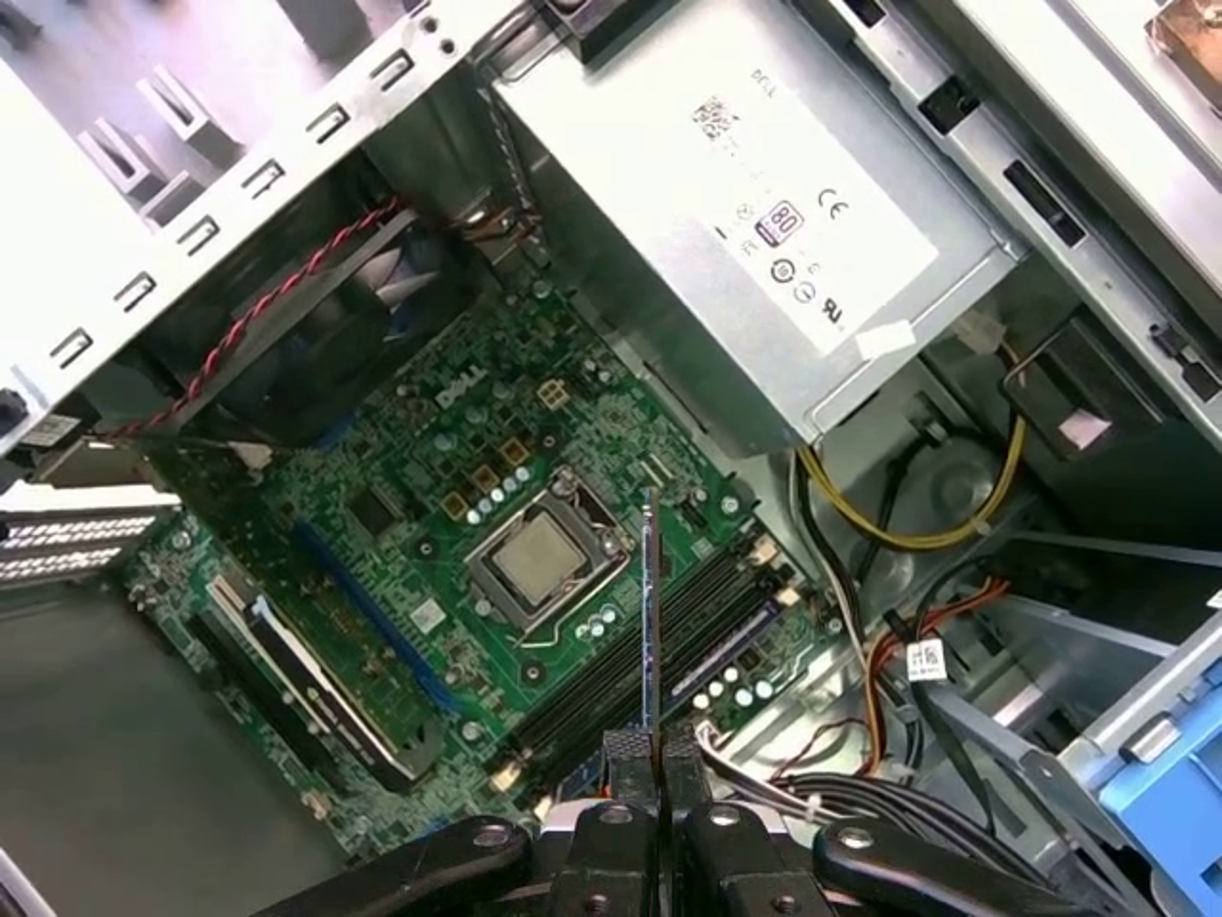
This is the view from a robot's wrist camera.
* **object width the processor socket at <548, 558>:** 2.7 inches
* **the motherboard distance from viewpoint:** 13.7 inches
